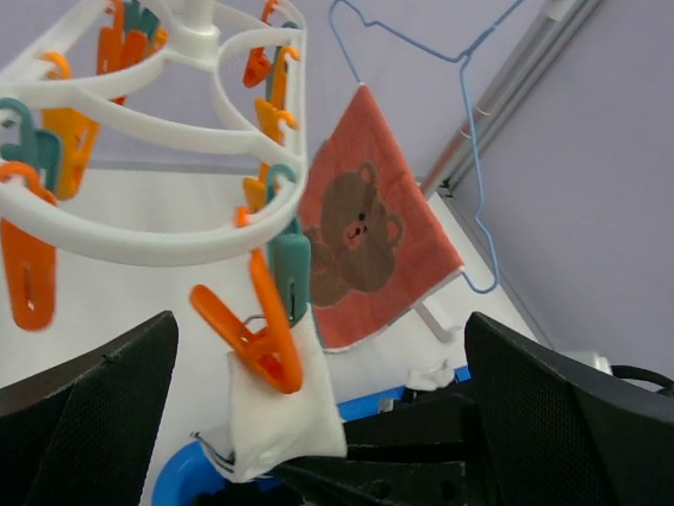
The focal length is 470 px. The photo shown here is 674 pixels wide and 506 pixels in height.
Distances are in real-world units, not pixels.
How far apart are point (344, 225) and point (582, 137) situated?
1.652 ft

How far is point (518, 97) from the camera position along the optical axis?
0.910 m

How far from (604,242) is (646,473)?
2.772 ft

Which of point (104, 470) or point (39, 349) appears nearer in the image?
point (104, 470)

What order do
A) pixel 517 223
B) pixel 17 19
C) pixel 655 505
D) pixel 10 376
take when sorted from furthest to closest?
1. pixel 517 223
2. pixel 17 19
3. pixel 10 376
4. pixel 655 505

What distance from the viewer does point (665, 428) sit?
0.062 m

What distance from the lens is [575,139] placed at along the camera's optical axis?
2.736 ft

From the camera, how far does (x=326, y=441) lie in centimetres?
21.7

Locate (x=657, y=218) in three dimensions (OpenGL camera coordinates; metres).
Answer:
(0.501, 0.054, -0.731)

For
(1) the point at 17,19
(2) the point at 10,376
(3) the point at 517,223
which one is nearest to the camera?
(2) the point at 10,376

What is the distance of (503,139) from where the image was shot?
959 millimetres

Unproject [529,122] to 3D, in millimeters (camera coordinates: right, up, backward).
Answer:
(371, 252, -910)

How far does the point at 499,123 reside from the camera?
3.121 feet

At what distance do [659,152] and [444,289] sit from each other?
1.278 ft

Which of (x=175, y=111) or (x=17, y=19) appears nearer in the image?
(x=17, y=19)

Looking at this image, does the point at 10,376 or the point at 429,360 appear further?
the point at 429,360

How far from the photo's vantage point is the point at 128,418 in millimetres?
109

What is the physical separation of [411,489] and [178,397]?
0.355m

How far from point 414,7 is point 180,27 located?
548 mm

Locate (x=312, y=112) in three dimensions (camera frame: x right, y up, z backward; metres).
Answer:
(-0.040, 0.227, -0.764)

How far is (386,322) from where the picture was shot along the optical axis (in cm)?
56.3

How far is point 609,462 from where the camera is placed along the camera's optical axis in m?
0.074

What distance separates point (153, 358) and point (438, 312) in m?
0.623
